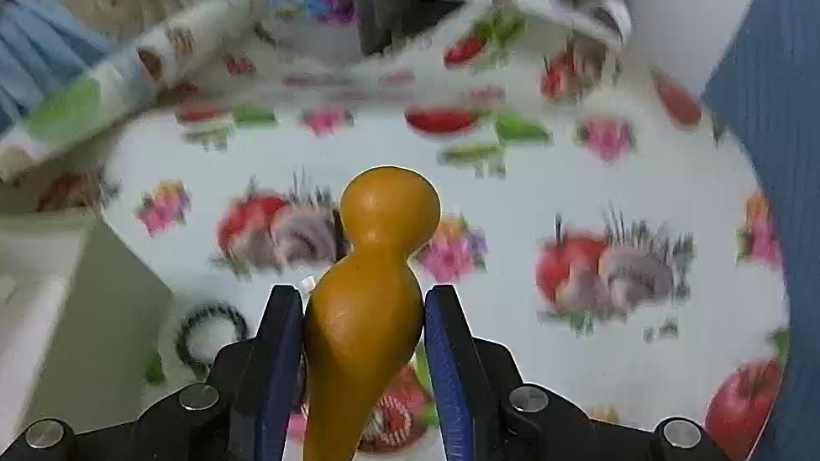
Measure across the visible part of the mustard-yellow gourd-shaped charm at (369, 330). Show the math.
True size ≈ 2.7 cm
Edges: (306, 311), (415, 345)
Apparent size = √((415 − 306)² + (345 − 311)²) = 114 px
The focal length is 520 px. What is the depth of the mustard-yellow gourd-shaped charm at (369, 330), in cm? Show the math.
Depth = focal length × true size / apparent size = 520 × 2.7 / 114 = 12.3 cm
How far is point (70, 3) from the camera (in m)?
0.65
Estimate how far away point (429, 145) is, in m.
0.42
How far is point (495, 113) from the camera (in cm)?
43.7
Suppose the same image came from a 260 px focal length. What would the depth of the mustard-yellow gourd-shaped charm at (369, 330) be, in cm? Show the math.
Depth = focal length × true size / apparent size = 260 × 2.7 / 114 = 6.2 cm
